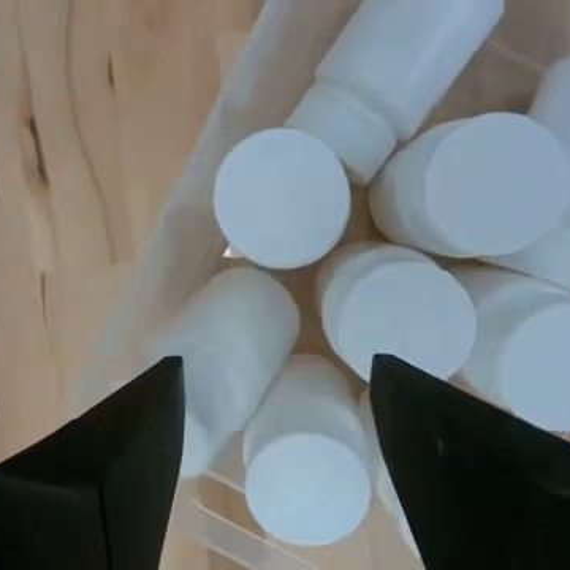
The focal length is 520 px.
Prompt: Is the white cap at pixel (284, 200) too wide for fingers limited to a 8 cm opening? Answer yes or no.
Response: no

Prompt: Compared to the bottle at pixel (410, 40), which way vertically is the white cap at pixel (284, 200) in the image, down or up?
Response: down

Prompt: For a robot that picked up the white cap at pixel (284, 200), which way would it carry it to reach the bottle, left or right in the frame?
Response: right

